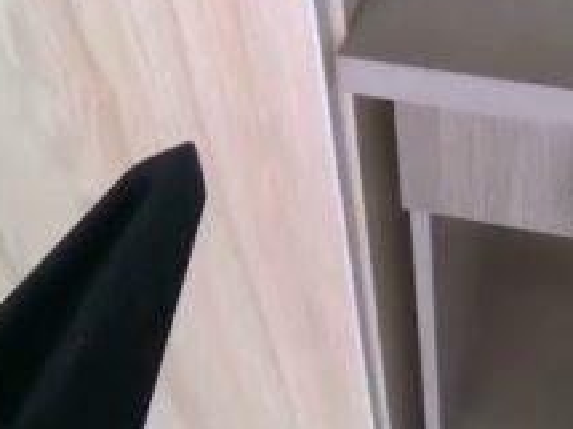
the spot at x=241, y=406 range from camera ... 0.946m
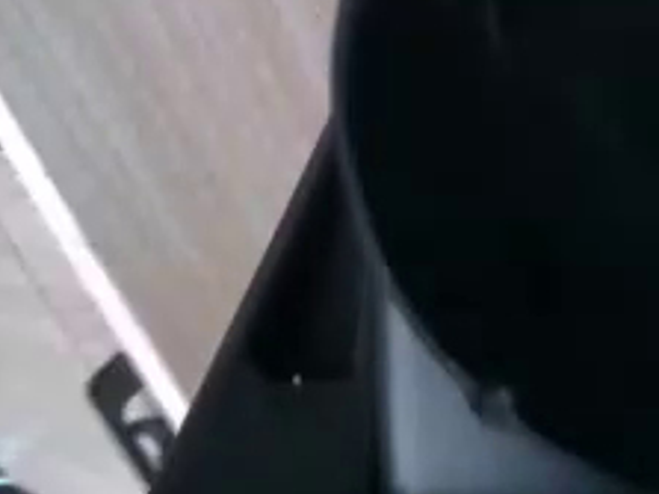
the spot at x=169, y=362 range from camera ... 0.410m
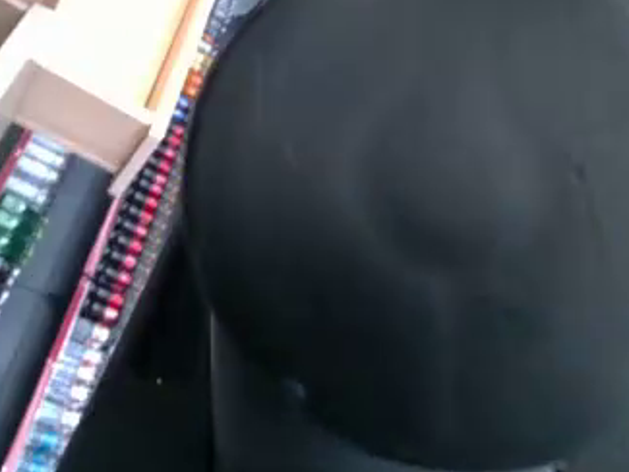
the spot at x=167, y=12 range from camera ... 1.001m
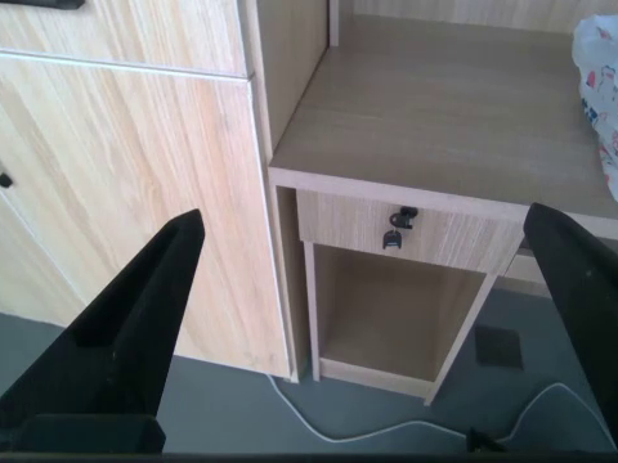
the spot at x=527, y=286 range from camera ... 1.180m
